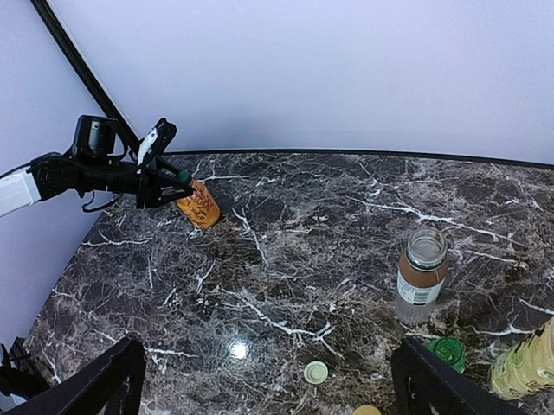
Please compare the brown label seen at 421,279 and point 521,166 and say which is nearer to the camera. the brown label seen at 421,279
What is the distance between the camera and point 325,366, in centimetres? 34.5 cm
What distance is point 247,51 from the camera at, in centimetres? 52.8 cm
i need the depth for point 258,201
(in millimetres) 594 mm
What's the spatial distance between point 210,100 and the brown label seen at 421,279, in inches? 23.6 in
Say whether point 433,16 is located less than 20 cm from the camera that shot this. no
